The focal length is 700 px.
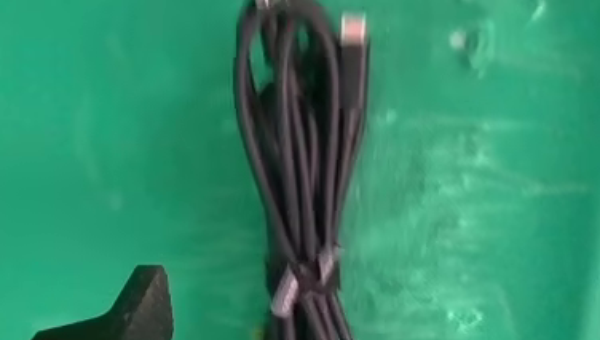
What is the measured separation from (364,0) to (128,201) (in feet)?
0.343

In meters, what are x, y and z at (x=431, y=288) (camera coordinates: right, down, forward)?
(0.044, 0.040, 0.228)

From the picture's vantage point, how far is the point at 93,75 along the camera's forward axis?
0.244 m

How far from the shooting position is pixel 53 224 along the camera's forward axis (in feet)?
0.825

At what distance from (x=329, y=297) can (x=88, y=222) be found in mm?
90

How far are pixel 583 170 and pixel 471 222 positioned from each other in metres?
0.039

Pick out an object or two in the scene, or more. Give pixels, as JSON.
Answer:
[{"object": "cable", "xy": [305, 251]}]

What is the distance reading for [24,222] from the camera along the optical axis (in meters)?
0.253

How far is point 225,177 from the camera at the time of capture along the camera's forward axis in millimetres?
238

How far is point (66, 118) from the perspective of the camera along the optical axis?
0.247 meters

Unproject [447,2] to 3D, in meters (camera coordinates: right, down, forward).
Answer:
(0.046, -0.052, 0.220)

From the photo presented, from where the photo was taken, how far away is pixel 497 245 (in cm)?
22.2

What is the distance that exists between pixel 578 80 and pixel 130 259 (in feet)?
0.530

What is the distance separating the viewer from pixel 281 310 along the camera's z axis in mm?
222

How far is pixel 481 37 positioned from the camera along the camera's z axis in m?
0.219
